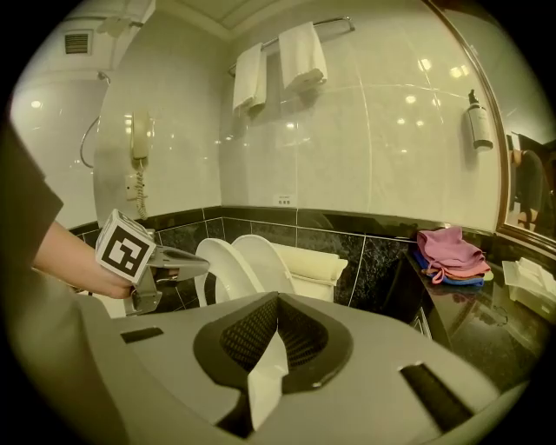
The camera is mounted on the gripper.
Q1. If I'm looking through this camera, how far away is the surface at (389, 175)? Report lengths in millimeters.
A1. Around 285 millimeters.

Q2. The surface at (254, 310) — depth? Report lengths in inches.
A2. The camera is 3.1 inches from the surface at (254, 310).

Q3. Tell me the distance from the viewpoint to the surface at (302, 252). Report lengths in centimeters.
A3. The camera is 43.0 centimeters from the surface at (302, 252).

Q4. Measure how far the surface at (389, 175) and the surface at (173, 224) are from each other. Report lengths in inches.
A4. Roughly 31.8 inches.

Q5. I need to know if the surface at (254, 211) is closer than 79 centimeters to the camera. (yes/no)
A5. yes

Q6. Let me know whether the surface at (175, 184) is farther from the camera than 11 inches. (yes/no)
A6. yes

